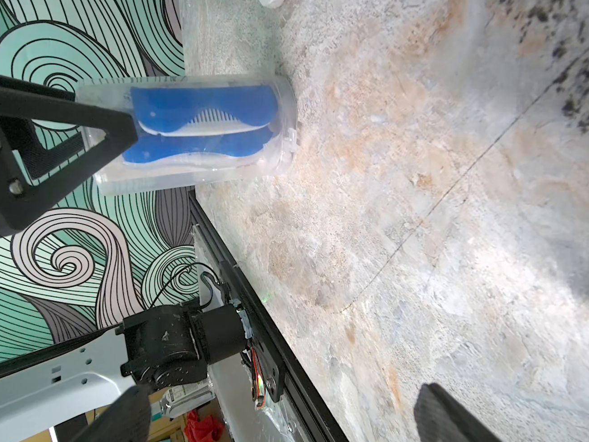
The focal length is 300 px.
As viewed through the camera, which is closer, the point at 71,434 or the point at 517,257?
the point at 517,257

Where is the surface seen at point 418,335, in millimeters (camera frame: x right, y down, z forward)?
(69, 60, 174)

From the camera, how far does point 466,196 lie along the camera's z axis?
0.14 meters

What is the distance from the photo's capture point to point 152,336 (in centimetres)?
34.1

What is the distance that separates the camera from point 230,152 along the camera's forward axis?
0.22 metres

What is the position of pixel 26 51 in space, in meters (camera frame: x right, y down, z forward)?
(-0.375, -0.221, 0.407)

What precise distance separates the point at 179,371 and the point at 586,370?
0.34 metres

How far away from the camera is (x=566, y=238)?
111mm

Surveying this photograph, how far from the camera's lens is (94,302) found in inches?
24.44

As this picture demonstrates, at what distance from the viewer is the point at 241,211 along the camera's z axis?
1.221ft

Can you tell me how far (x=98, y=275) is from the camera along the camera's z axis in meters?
0.60

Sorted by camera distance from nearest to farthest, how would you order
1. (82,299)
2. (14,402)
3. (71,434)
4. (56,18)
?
1. (14,402)
2. (56,18)
3. (82,299)
4. (71,434)

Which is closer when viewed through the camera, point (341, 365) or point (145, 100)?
point (145, 100)

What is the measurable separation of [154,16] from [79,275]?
46.5 centimetres

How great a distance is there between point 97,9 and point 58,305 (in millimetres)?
509

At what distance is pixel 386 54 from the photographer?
0.16 meters

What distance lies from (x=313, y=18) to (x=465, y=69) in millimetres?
115

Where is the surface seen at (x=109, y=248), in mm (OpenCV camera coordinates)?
(-374, 52, 588)

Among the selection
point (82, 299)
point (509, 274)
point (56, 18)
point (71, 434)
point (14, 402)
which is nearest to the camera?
point (509, 274)

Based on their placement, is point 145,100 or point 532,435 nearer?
point 532,435

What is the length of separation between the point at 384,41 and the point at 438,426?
0.16m

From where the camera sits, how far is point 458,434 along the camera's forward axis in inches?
3.03

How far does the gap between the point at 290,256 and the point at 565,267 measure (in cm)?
19.9
